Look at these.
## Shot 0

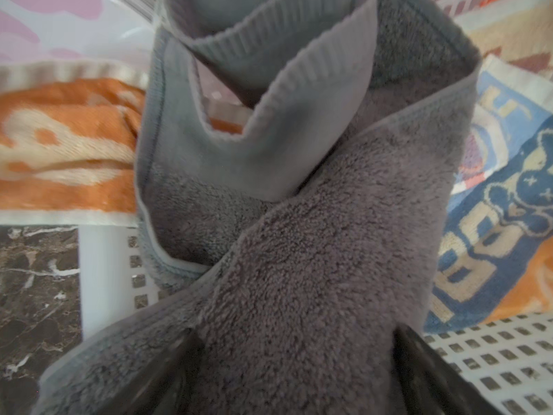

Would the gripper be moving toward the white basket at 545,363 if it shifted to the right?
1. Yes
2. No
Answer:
1
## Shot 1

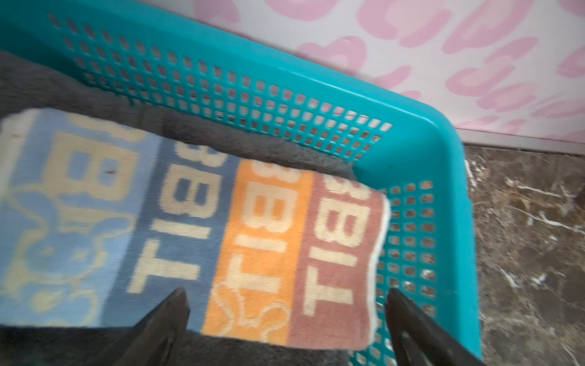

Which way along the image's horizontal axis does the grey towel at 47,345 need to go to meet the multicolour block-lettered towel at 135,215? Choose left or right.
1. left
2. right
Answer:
2
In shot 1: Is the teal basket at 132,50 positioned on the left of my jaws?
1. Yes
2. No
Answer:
1
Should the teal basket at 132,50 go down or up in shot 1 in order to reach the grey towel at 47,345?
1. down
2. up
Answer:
1
